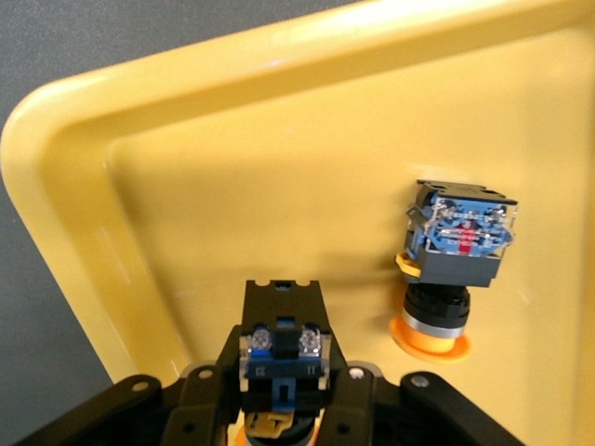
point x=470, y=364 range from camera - 208 millimetres
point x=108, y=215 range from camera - 162 millimetres
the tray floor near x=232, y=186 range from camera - 167 millimetres
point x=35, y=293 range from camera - 190 millimetres
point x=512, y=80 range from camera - 152 millimetres
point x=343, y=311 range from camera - 193 millimetres
